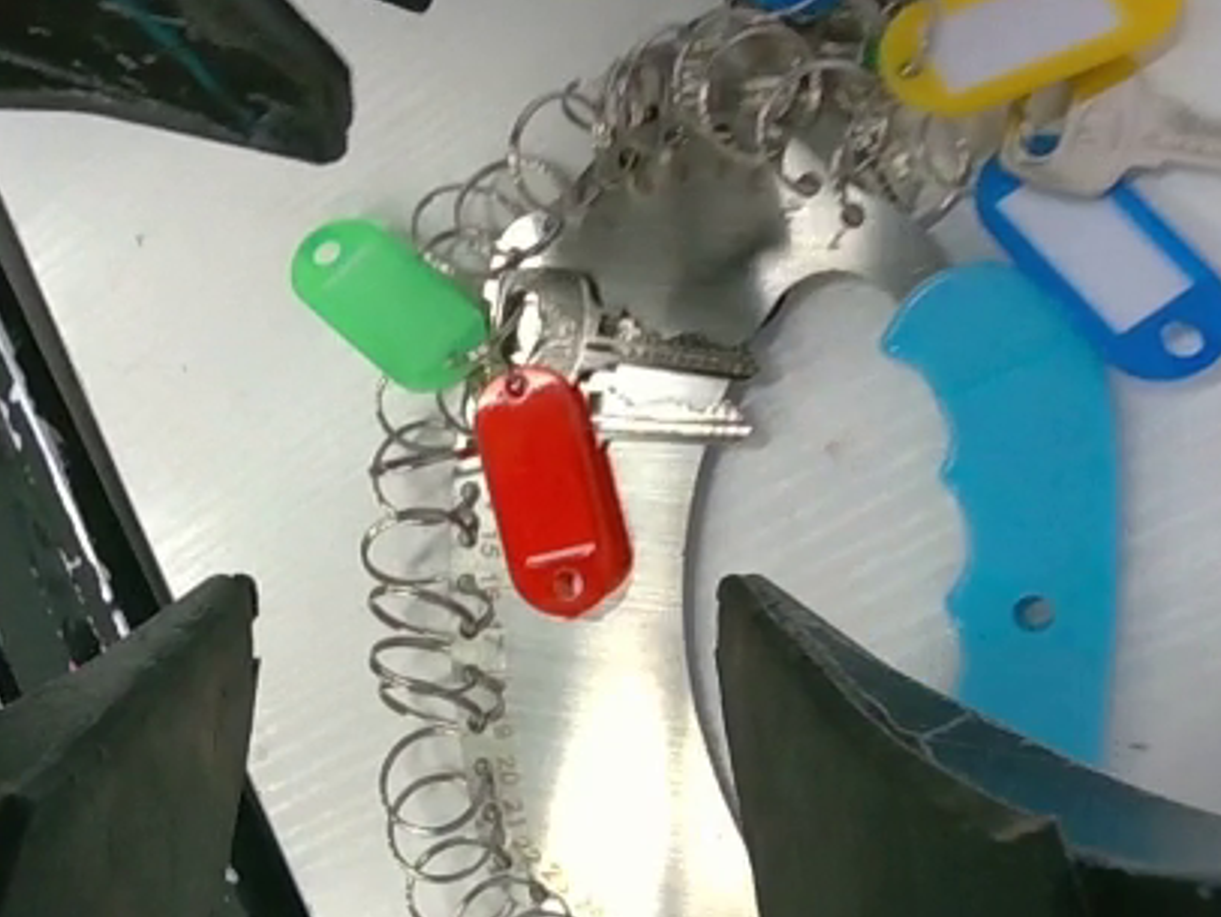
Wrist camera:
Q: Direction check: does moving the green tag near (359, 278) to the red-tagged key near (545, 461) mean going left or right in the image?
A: Right
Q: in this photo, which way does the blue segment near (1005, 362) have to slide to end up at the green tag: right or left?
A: Left
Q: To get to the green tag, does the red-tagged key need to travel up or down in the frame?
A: Up
